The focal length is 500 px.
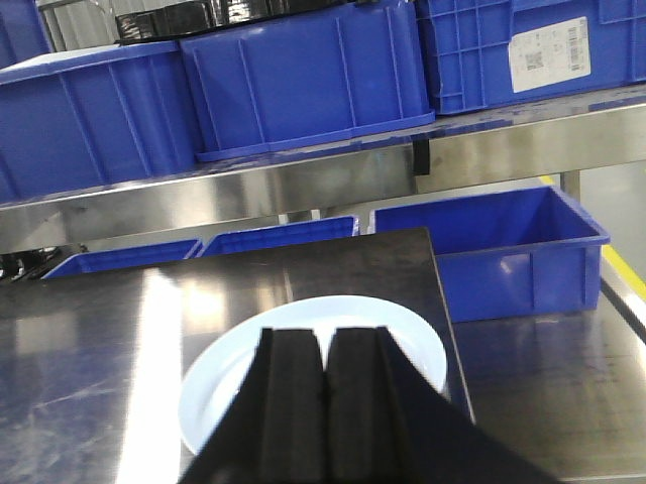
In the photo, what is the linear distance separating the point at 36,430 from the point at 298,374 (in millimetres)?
369

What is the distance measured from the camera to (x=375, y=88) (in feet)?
2.106

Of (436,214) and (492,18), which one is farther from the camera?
(436,214)

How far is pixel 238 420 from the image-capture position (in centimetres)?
8.5

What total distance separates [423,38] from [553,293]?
675 mm

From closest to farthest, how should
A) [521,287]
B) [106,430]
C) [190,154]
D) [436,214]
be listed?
[106,430] < [190,154] < [521,287] < [436,214]

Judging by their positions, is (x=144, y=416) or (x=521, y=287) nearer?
(x=144, y=416)

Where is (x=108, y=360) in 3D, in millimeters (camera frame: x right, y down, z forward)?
(-188, 121, 447)

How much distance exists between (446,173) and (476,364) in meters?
0.589

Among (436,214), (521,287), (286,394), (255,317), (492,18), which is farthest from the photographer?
(436,214)

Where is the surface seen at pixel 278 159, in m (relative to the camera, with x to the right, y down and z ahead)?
(-0.052, -0.076, 0.597)

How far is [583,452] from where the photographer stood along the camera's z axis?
0.753 metres

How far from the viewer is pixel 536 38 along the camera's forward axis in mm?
625

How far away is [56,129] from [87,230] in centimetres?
13.6

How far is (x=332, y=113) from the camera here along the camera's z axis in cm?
66.4

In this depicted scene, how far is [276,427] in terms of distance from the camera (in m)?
0.083

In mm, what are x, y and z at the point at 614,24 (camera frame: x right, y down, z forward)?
(359, -245, 623)

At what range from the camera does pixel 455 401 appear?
32.3 centimetres

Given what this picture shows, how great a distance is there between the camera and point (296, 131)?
0.678m

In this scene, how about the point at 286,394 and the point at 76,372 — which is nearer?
the point at 286,394

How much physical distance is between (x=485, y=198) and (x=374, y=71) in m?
0.710

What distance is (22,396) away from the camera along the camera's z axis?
1.380 ft
